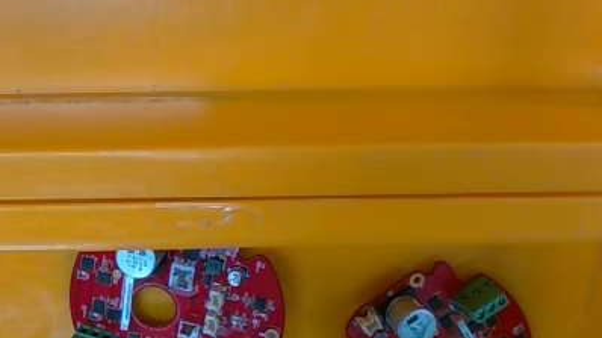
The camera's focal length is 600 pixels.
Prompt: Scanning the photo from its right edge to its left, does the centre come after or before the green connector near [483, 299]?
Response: After.

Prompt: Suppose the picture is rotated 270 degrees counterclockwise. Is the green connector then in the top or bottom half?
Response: Bottom.

